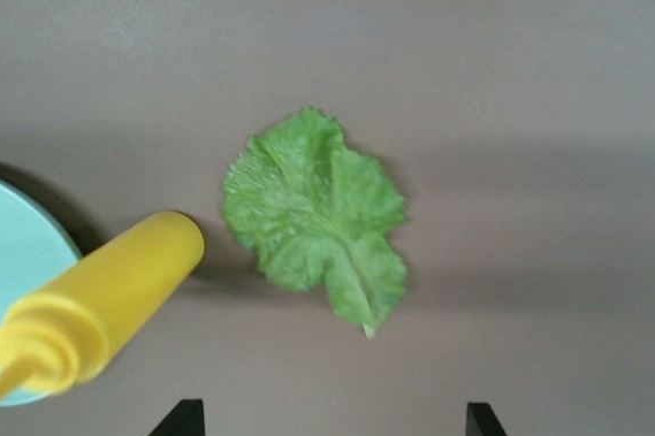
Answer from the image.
| planar end effector move to the green lettuce leaf | left 1.1 inches, up 3.0 inches |
| pre-approach TCP alignment for the mint-green plate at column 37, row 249 | left 9.1 inches, up 1.7 inches |
| L/R of the yellow squeeze bottle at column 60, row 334 w.r.t. gripper | left |
| gripper line to the yellow squeeze bottle, vertical (wrist cam) | up 0.9 inches |
